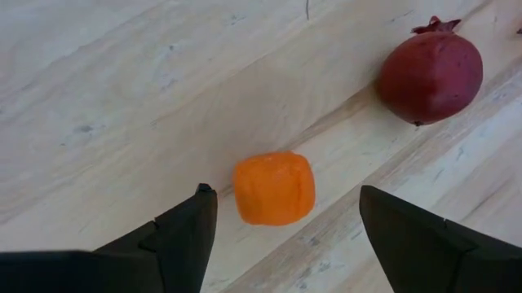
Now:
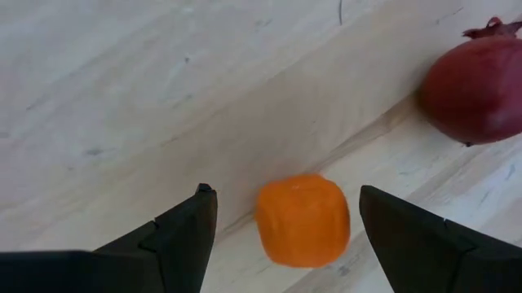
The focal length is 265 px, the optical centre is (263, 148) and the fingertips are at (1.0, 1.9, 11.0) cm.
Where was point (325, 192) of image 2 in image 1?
[295, 168]
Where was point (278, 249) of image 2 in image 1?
[253, 214]
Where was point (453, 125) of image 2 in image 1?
[404, 107]
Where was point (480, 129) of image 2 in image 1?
[425, 110]
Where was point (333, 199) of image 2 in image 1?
[303, 174]
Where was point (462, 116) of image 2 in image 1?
[409, 98]
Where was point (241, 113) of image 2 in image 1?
[219, 98]
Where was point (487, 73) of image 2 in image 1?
[426, 62]
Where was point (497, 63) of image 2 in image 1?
[433, 53]
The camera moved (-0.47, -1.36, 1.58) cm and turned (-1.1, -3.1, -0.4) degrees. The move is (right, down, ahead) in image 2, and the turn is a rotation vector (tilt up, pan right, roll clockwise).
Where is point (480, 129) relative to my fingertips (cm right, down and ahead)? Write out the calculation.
In image 1: (425, 110)
Lens distortion: small
Corrected for the turn = (425, 110) rotated by (1.1, 3.1, 0.4) degrees = (446, 105)
Shift in x = 446 - 480 = -34 px
Pixels from centre = 446 - 263 = 183 px
Depth = (focal length * move right - pixels from centre * move ahead) / shift = (265 * (-0.47) - 183 * 1.58) / (-34) = (-124.55 - 289.14) / (-34) = -413.69 / (-34) = 12.2 cm
Right of the camera ≈ 10.2 cm
Down from the camera ≈ -0.9 cm
Offset = (right, down, depth) - fingertips = (10.2, -0.9, 12.2) - (1.0, 1.9, 11.0) = (9.2, -2.8, 1.2) cm
Between the fingers? no
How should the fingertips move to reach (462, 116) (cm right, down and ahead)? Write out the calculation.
In image 1: (409, 98)
Lens distortion: small
Corrected for the turn = (409, 98) rotated by (1.1, 3.1, 0.4) degrees = (429, 92)
Shift in x = 429 - 462 = -33 px
Pixels from centre = 429 - 263 = 166 px
Depth = (focal length * move right - pixels from centre * move ahead) / shift = (265 * (-0.47) - 166 * 1.58) / (-33) = (-124.55 - 262.28) / (-33) = -386.83 / (-33) = 11.7 cm
Right of the camera ≈ 9.0 cm
Down from the camera ≈ -1.4 cm
Offset = (right, down, depth) - fingertips = (9.0, -1.4, 11.7) - (1.0, 1.9, 11.0) = (8.0, -3.3, 0.7) cm
Between the fingers? no
